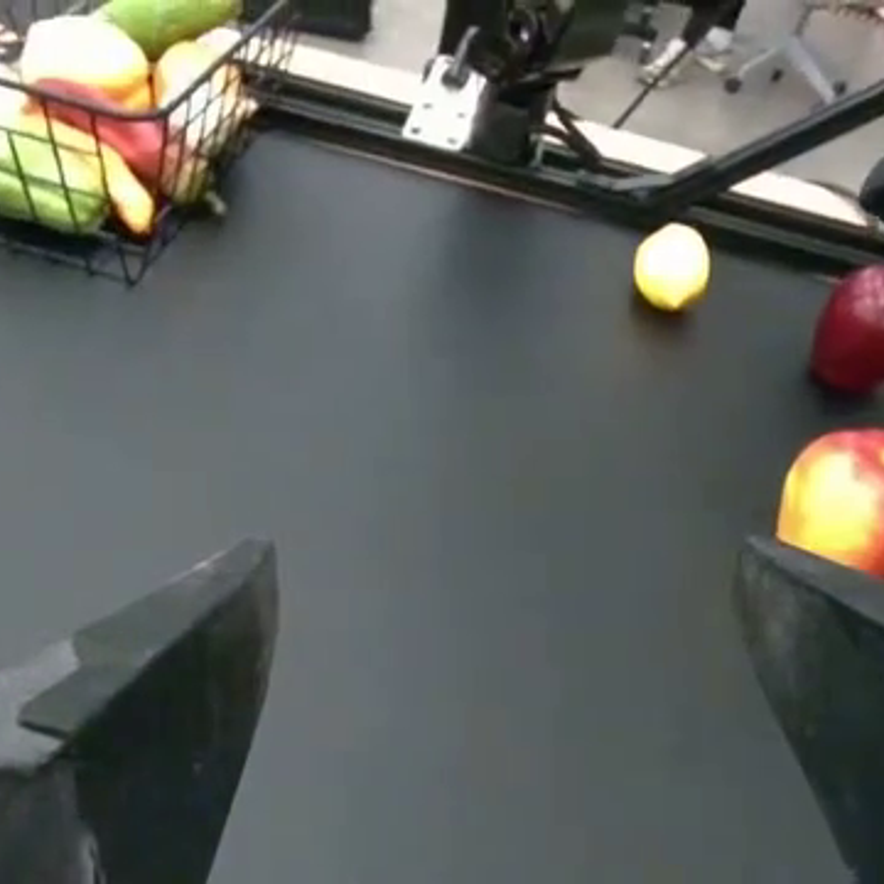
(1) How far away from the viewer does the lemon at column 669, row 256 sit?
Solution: Approximately 55.7 centimeters.
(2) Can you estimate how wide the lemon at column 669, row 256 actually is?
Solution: It's about 5.0 centimeters across.
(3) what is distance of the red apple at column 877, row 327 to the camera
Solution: The depth is 50.6 centimeters.
